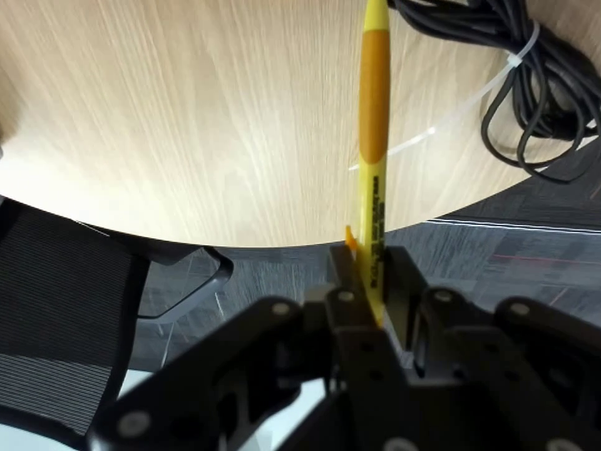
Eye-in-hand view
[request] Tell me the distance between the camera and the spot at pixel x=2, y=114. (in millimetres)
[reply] About 482 mm
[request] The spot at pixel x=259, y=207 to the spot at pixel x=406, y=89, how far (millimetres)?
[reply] About 240 mm
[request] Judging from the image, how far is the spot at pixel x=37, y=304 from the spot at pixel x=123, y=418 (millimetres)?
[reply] About 1141 mm
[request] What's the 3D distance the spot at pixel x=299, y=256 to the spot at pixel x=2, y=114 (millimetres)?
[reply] About 1678 mm
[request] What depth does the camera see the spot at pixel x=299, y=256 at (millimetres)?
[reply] About 2109 mm
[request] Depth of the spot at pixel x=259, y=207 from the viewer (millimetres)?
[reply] About 571 mm
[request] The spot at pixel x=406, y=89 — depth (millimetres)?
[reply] About 404 mm
